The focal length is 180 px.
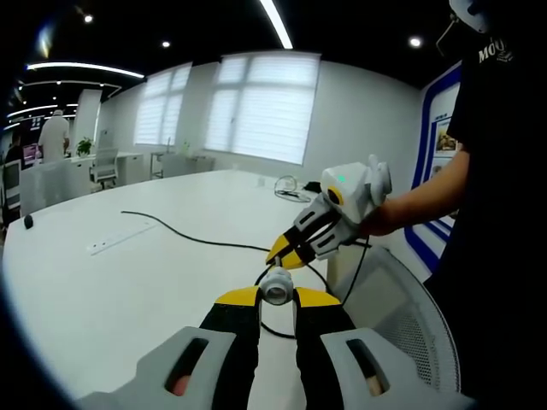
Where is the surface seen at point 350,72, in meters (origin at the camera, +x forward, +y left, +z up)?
(1.880, -1.058, 1.922)

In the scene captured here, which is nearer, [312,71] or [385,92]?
[385,92]

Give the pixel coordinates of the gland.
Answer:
(277, 284)

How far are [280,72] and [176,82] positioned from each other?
2.40 m

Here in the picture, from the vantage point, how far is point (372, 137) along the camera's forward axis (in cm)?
201.4

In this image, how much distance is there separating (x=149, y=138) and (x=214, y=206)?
3.98 meters

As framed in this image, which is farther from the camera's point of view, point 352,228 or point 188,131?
point 188,131

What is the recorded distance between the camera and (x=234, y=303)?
0.273 feet

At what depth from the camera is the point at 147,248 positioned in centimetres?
40.9

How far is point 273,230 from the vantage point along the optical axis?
71.1cm

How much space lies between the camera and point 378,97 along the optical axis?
1.85 m

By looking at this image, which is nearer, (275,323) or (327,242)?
(327,242)

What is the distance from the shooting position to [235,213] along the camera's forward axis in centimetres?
80.3

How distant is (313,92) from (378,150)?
47.60 inches

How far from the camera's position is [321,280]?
0.44 metres

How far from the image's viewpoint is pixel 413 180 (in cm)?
171.6

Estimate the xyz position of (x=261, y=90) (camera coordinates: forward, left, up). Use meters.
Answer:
(2.362, 0.222, 1.804)

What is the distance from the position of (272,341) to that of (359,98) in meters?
2.66
